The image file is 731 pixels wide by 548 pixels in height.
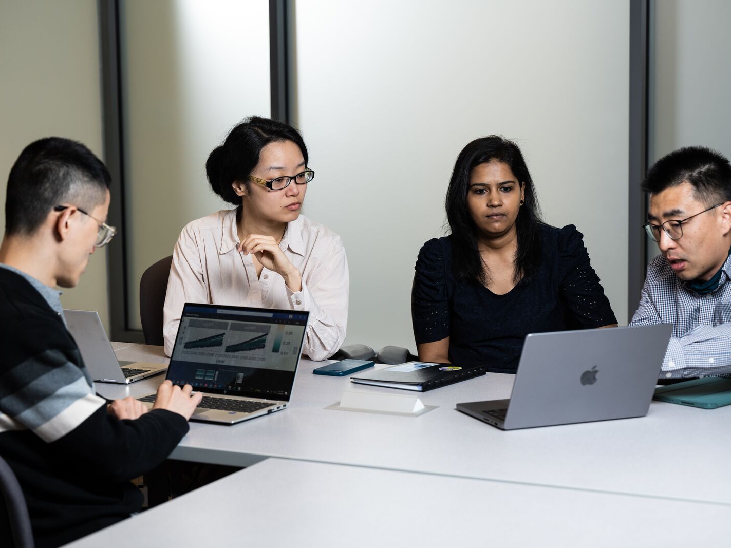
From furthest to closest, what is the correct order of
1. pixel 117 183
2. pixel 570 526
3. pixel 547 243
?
1. pixel 117 183
2. pixel 547 243
3. pixel 570 526

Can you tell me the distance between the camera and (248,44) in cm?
467

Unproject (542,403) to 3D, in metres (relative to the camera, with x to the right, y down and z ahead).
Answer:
(0.36, 0.27, 1.67)

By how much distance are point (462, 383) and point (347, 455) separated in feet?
2.23

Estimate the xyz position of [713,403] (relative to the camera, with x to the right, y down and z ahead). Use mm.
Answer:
(790, 294, 1841)

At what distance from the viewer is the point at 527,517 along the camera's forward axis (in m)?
1.23

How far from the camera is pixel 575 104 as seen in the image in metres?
3.84

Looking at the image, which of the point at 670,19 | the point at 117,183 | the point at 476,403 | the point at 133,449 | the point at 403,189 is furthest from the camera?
the point at 117,183

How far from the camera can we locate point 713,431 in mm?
1659

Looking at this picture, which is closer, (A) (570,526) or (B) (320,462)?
(A) (570,526)

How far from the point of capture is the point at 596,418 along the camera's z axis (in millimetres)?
1750

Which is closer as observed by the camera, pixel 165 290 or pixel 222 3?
pixel 165 290

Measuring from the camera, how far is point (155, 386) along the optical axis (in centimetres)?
220

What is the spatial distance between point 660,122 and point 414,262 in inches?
55.3

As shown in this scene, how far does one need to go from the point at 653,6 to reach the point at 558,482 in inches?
114

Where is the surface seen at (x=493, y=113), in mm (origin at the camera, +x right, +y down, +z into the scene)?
(636, -799, 4047)

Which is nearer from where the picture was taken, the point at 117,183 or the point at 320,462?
the point at 320,462

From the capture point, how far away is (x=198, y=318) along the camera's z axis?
212cm

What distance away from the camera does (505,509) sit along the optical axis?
4.14 feet

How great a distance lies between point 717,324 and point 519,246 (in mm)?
794

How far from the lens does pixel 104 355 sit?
221cm

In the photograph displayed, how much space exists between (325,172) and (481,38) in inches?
44.1

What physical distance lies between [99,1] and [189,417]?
4142 millimetres
